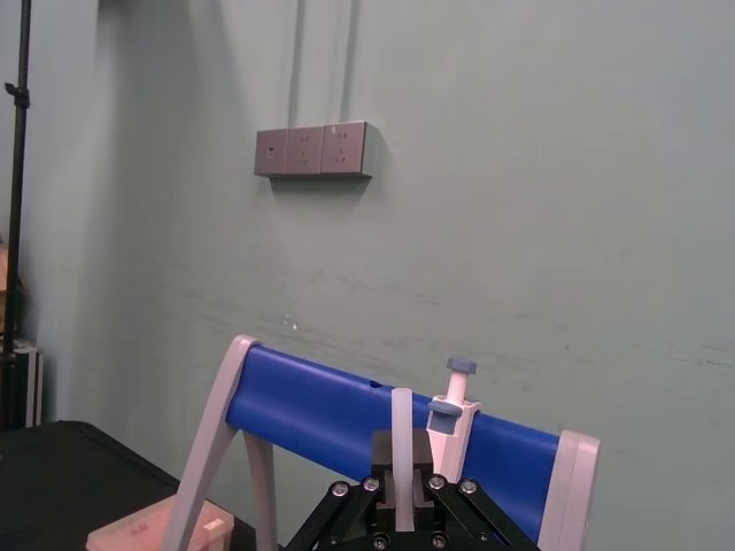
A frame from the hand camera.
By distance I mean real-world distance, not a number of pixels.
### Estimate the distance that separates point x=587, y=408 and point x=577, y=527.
0.390 m

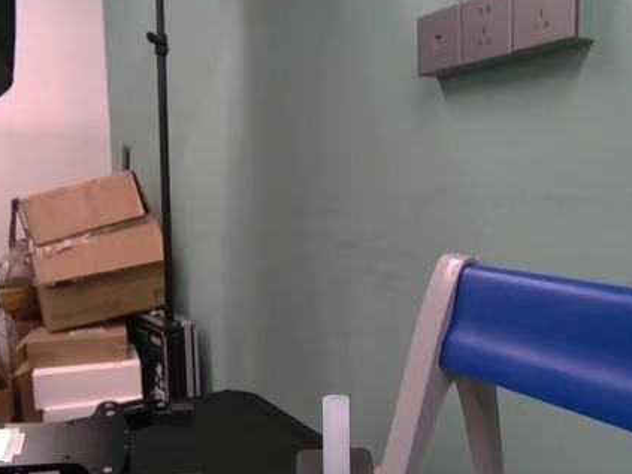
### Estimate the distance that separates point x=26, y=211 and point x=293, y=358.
0.974 m

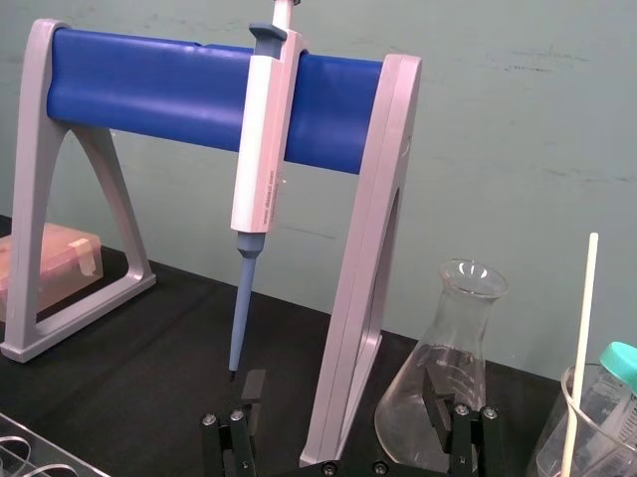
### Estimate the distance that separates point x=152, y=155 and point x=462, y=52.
0.605 m

